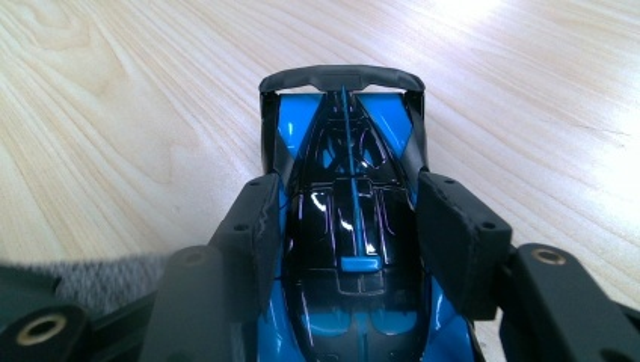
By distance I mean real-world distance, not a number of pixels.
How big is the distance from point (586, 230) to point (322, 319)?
0.403ft

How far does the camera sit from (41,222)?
5.52 inches

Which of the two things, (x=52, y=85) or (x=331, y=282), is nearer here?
(x=331, y=282)

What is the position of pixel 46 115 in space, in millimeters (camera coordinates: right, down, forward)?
(-148, -35, 176)

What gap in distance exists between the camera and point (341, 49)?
203 millimetres

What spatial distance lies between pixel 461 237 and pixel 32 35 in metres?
0.286

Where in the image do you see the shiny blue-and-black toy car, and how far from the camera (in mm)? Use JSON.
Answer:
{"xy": [347, 249], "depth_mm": 83}

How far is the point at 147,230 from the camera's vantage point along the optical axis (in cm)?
13.8

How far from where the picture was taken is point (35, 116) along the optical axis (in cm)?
17.5

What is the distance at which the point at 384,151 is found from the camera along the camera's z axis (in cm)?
10.2

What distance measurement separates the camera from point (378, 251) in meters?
0.083

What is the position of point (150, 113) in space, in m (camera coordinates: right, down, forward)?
(-0.091, -0.036, 0.175)

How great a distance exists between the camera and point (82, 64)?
0.199 meters

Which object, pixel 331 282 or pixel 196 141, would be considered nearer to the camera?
pixel 331 282

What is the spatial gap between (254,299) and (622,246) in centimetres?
14.8

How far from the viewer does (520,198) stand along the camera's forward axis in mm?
143

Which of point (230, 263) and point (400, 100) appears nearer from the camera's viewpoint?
point (230, 263)

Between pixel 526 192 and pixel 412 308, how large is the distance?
0.096 m
